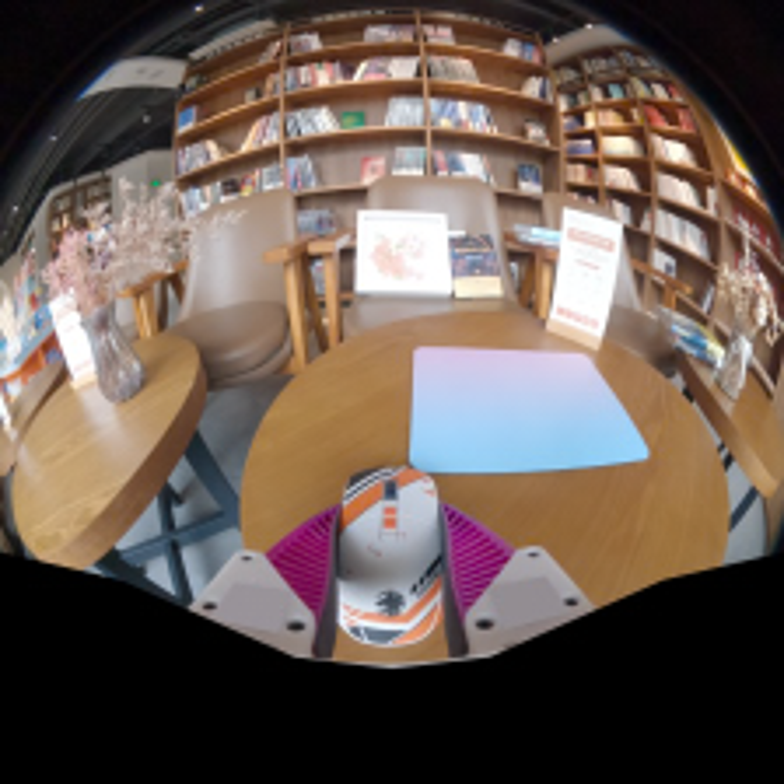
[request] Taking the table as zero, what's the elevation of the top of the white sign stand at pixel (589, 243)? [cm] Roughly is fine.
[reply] 20 cm
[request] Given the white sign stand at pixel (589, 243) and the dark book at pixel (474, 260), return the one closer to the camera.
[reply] the white sign stand
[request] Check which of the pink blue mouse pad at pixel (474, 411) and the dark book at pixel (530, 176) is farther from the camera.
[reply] the dark book
